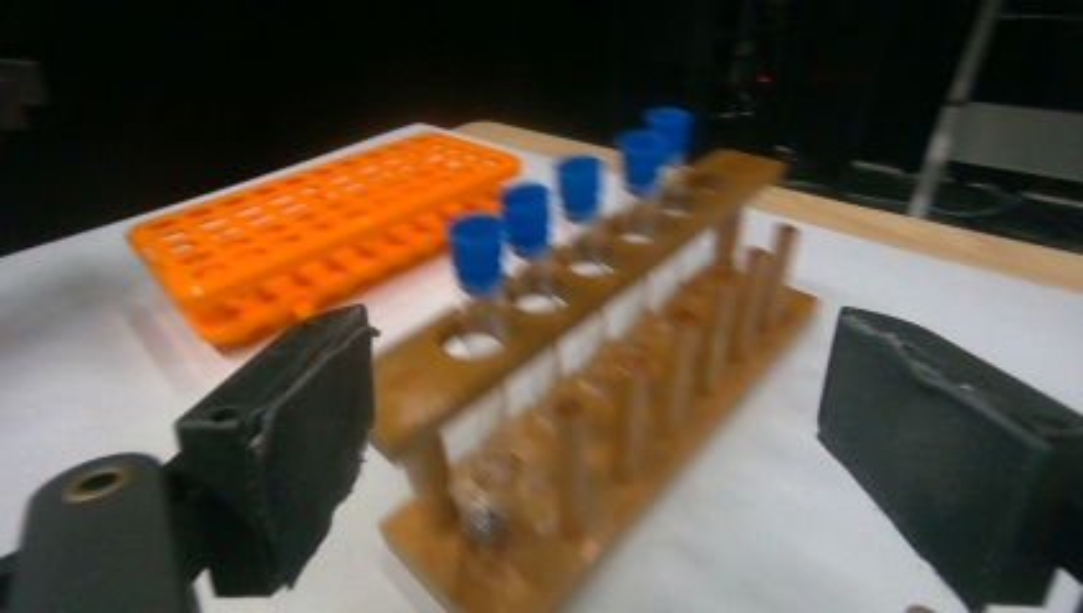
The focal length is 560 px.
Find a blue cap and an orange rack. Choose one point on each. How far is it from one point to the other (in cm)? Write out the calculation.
Blue cap: at (476, 226), depth ≈ 15.5 cm
Orange rack: at (261, 254), depth ≈ 31.8 cm
Offset in the image plane ≈ 14.2 cm
Depth offset = 31.8 − 15.5 = 16.3 cm
Distance = √(offset in the image plane² + depth offset²) = √(14.2² + 16.3²) = 21.6 cm
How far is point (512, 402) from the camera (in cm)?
27.1
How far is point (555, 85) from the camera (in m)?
1.64
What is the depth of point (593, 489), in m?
0.21
